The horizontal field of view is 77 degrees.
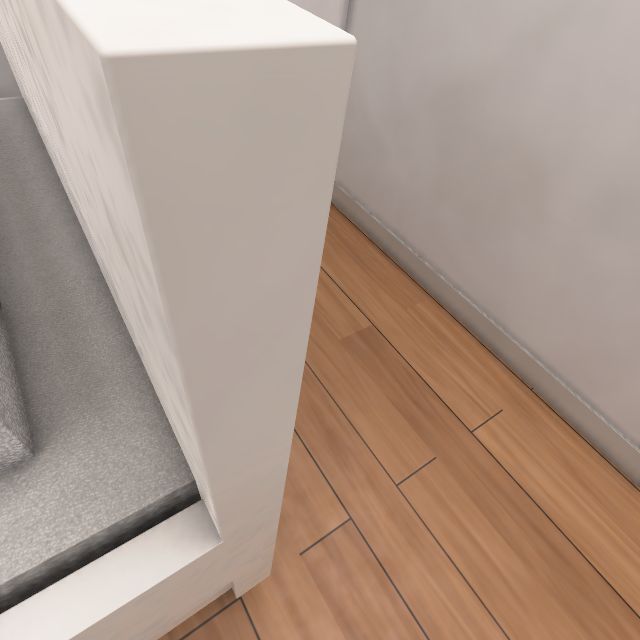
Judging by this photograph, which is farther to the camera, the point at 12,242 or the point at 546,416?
the point at 546,416

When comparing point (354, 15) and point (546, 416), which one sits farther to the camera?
point (354, 15)

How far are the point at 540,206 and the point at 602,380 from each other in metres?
0.49

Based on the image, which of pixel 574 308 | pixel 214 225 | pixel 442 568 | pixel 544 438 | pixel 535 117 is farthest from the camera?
pixel 544 438

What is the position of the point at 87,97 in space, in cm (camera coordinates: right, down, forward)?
(-7.0, -6.7, 11.9)

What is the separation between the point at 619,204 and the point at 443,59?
613 mm

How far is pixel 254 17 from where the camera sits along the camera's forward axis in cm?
11.4

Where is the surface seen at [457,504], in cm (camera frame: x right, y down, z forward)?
(33.6, 45.1, 97.4)

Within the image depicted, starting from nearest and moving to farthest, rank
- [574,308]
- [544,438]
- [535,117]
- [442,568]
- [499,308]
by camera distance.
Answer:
[442,568]
[535,117]
[574,308]
[544,438]
[499,308]

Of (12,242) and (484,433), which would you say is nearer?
(12,242)

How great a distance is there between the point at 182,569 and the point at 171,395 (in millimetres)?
229

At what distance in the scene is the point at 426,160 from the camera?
1.28 m

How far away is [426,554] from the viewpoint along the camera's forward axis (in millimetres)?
893

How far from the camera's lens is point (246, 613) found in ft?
2.57

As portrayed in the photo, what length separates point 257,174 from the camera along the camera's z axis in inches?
4.98

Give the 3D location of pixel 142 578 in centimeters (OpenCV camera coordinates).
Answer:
(-16.7, 24.4, 37.6)

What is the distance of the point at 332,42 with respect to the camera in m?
0.11

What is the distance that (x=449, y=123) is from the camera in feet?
3.83

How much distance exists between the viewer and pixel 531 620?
835 mm

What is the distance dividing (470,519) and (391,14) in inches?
56.19

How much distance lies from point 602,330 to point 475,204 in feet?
1.58

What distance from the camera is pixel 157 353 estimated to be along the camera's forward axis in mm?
244

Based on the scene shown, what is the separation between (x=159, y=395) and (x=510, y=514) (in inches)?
36.46
